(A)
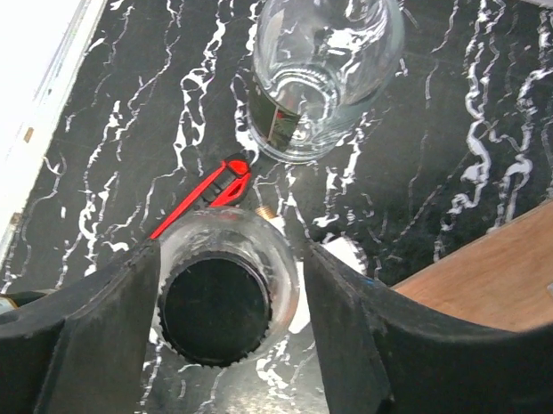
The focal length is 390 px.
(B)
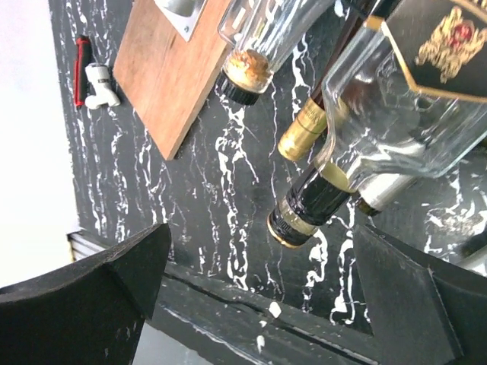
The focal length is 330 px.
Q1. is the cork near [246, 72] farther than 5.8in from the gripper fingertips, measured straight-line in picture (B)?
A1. nope

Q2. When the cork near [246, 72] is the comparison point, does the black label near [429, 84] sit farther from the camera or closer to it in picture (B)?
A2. closer

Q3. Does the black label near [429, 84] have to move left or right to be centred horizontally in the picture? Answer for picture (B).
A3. left

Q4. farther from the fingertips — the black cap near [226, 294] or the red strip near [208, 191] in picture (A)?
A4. the red strip

